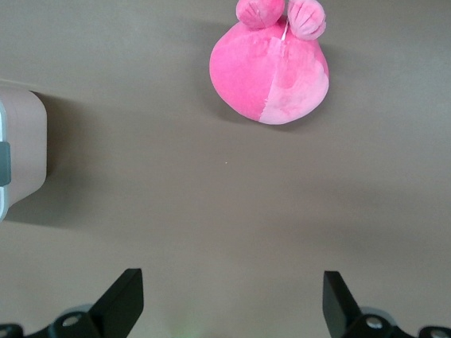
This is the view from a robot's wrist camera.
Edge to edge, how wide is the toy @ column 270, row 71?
Width-wise, the toy @ column 270, row 71 comes in at 17.0 cm.
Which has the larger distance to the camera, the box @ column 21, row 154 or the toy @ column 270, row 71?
Checking the box @ column 21, row 154 against the toy @ column 270, row 71, the farther from the camera turns out to be the box.
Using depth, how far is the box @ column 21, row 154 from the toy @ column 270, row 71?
A string stretched from the box @ column 21, row 154 to the toy @ column 270, row 71 would measure 40.9 cm.
